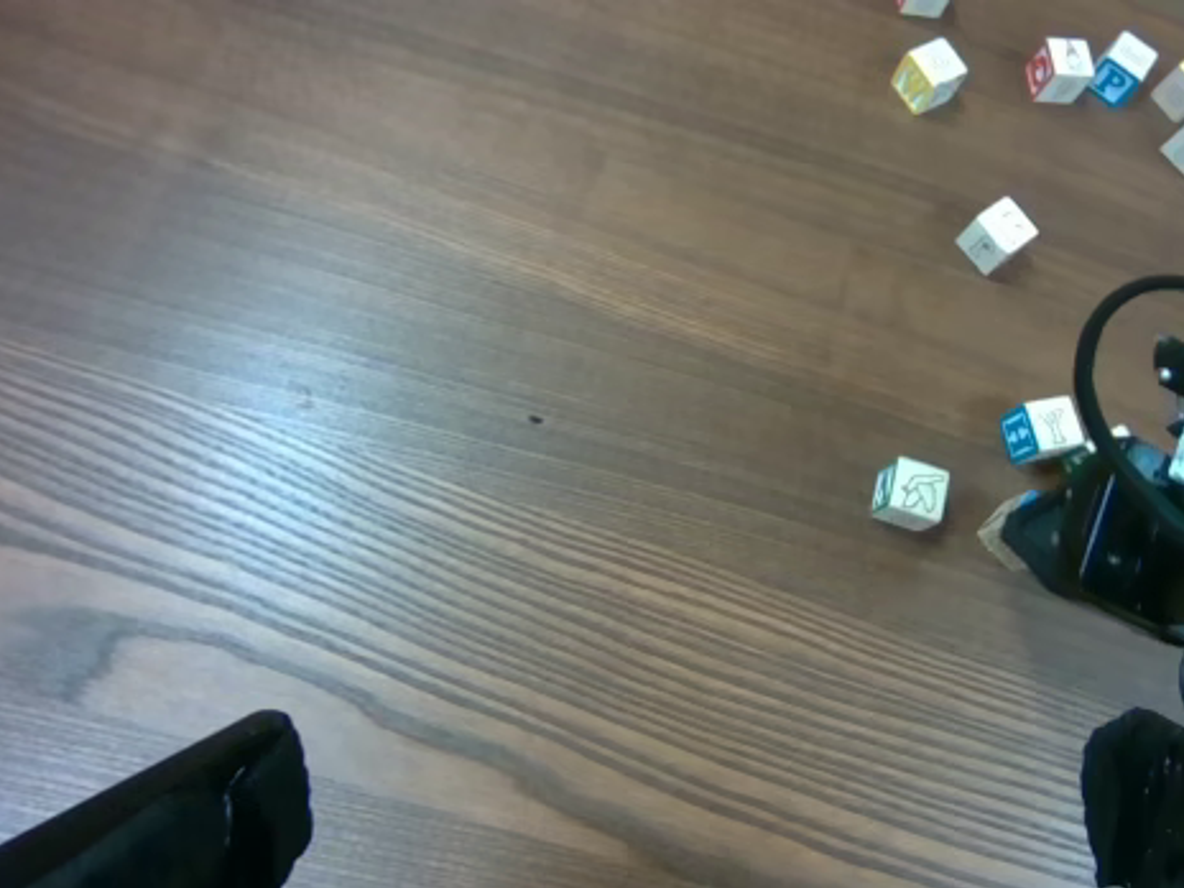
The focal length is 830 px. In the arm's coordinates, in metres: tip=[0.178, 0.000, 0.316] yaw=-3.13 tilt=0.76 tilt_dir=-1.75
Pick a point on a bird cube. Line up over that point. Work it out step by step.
Bird cube: pixel (909, 488)
Going straight down, the gripper lands at: (590, 717)
Error right in the image: about 0.161 m
Error up in the image: about 0.117 m
Image right, in the arm's axes = (cos(yaw), sin(yaw)) = (cos(-3.13), sin(-3.13)) = (-1.000, -0.012)
Image up, in the arm's axes = (-sin(yaw), cos(yaw)) = (0.012, -1.000)
Move = error right * image right + error up * image up = 0.161 * (-1.000, -0.012) + 0.117 * (0.012, -1.000) = (-0.160, -0.119) m
Goal = tip + move = (0.178, 0.000) + (-0.160, -0.119) = (0.018, -0.119) m
Length of the move = sqrt((-0.160)^2 + (-0.119)^2) = 0.199 m
Lined up before the move (within 0.02 m)? 0.199 >= 0.02, so no
